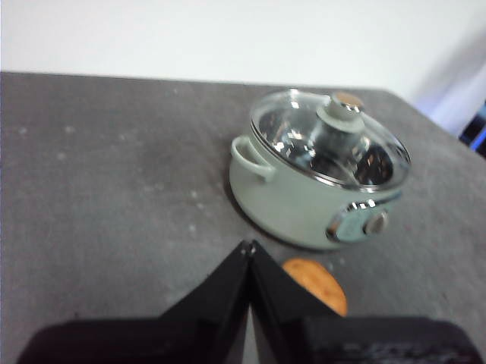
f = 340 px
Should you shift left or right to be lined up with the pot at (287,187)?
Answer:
right
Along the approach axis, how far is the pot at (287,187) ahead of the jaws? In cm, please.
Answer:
27.8 centimeters
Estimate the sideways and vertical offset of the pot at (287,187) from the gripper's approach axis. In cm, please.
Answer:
4.8 centimeters right, then 8.2 centimeters down
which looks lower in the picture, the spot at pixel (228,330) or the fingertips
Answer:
the spot at pixel (228,330)
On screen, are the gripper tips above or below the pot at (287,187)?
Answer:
below
